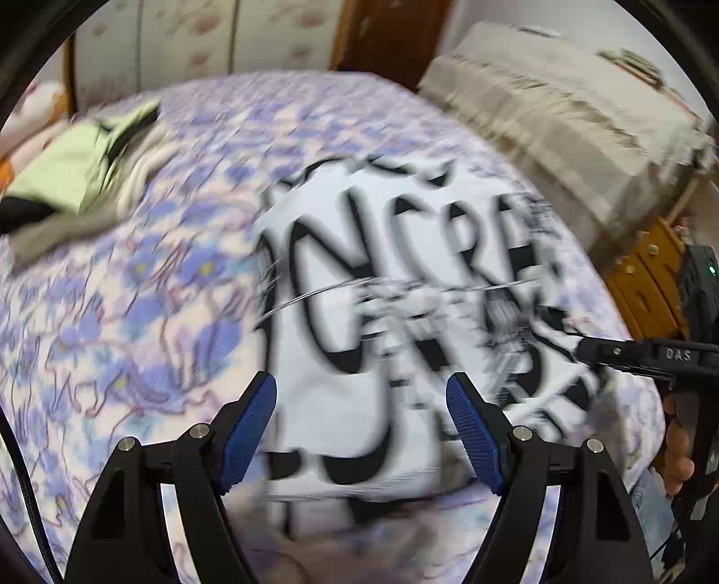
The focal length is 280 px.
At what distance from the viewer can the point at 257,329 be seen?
0.677 feet

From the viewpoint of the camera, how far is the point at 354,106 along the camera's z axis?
580 mm

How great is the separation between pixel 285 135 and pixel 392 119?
0.949 feet

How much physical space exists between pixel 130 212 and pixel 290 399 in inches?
12.78

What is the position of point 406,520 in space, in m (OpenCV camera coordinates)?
(0.032, 0.144, 0.142)

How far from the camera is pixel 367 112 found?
55.4 centimetres

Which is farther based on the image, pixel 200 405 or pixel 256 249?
pixel 256 249

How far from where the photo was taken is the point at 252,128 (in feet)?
1.354

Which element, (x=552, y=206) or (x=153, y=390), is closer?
(x=153, y=390)

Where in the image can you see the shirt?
(405, 324)

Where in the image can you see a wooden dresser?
[647,279]

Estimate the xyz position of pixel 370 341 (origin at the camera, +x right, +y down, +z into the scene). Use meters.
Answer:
(0.007, 0.022, 0.166)

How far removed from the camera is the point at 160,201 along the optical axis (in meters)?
0.270

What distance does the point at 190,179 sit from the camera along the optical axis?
302 mm

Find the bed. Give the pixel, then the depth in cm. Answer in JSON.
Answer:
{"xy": [135, 315], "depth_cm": 18.4}

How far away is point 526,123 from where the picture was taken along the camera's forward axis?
78.9 centimetres

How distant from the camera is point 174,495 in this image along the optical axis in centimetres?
11.7

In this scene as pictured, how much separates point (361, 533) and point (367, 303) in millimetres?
152

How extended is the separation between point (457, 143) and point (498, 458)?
632 millimetres

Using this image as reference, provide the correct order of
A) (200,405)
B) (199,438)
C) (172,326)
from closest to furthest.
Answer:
(199,438) < (200,405) < (172,326)
